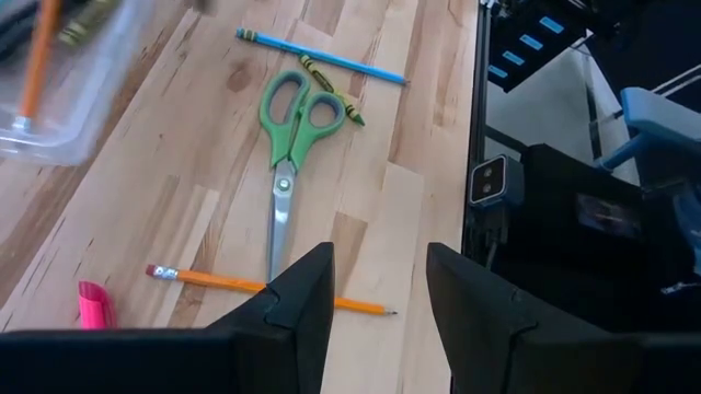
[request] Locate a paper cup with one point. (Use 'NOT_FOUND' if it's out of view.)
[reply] NOT_FOUND
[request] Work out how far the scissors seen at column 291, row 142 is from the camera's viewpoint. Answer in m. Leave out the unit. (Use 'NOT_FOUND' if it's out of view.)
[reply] 0.310
